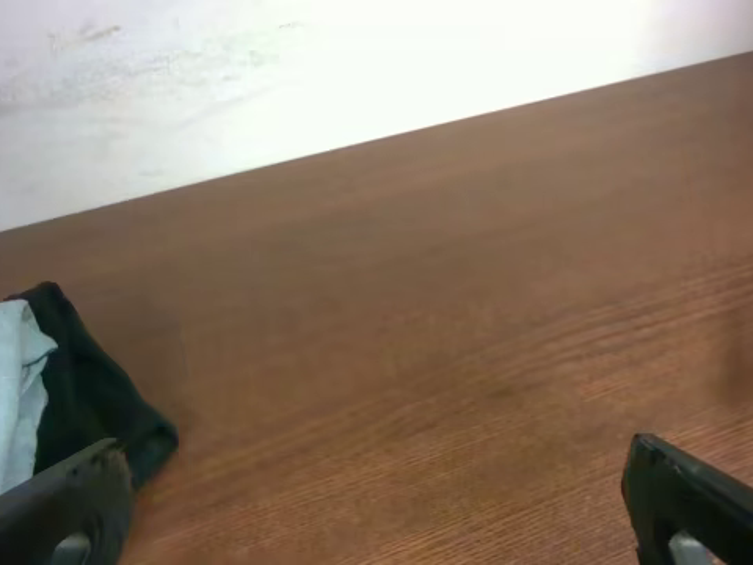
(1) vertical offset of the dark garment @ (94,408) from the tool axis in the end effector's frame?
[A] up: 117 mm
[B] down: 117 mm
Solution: [B] down: 117 mm
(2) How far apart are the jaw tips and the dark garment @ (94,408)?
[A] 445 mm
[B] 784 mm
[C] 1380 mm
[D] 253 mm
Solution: [D] 253 mm
